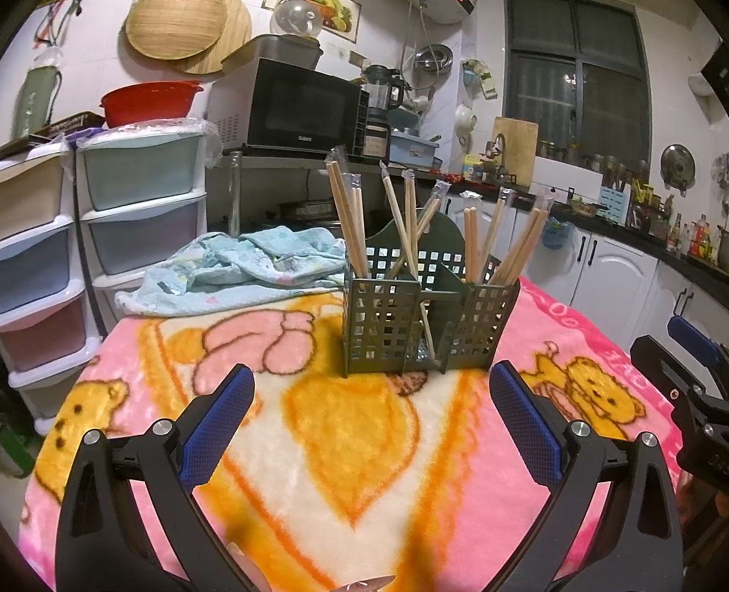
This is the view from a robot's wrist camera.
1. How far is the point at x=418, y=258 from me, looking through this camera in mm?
320 millimetres
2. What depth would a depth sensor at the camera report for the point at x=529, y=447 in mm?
71 millimetres
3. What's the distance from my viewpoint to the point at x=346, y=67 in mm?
1115 millimetres
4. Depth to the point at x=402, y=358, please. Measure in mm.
292 millimetres
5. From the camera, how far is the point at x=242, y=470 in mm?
172 millimetres
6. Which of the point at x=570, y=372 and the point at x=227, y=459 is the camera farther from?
The point at x=570, y=372
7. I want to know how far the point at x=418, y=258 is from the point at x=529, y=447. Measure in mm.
266 millimetres
